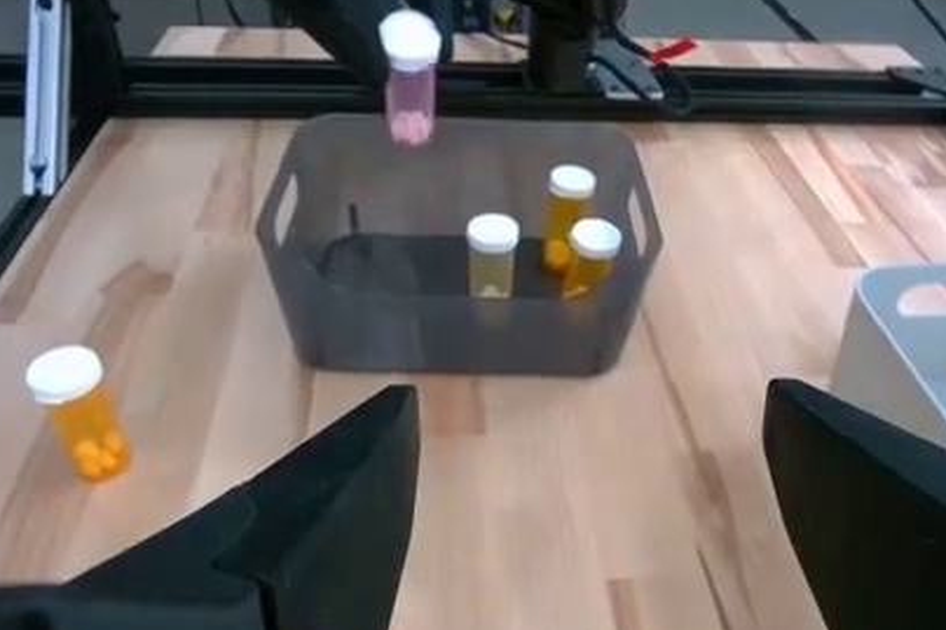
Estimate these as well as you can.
Is it accurate to tell a viewer of this photo that the pink medicine bottle located at (x=408, y=29) sits on the left side of the white cap located at (x=64, y=375)?
Answer: no
If the white cap located at (x=64, y=375) were exchanged with the pink medicine bottle located at (x=408, y=29), would the white cap located at (x=64, y=375) have to travel leftward in the camera's view?
Answer: no
